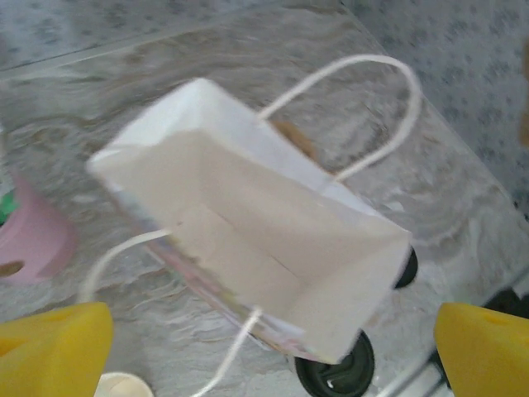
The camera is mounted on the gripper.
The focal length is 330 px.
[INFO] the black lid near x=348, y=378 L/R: right
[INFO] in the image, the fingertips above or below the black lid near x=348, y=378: above
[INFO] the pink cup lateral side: left
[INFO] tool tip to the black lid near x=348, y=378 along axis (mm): 151
